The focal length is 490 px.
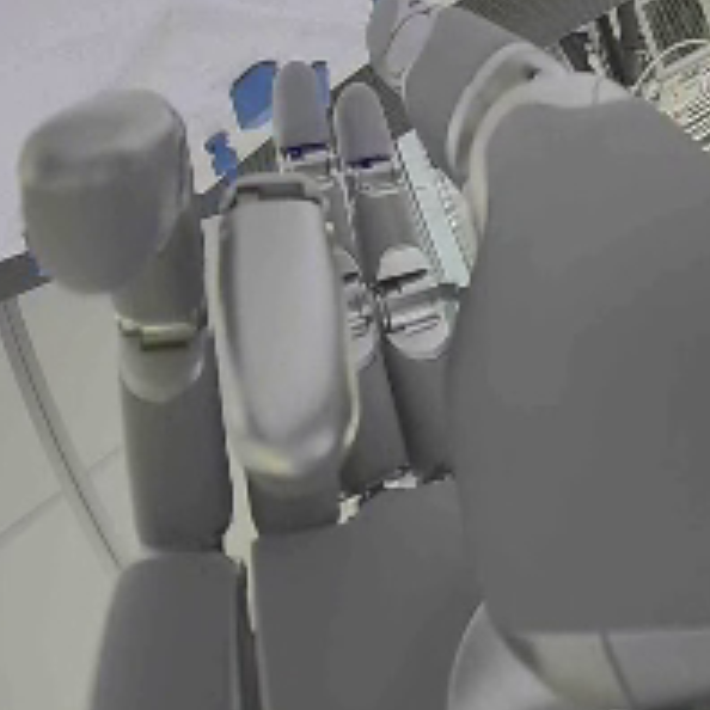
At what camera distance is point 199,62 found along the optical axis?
0.567 feet

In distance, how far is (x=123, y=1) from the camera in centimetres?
11.8

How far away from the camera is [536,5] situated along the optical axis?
31.6cm

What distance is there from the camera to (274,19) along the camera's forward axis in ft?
0.54

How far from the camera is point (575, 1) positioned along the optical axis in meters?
0.35
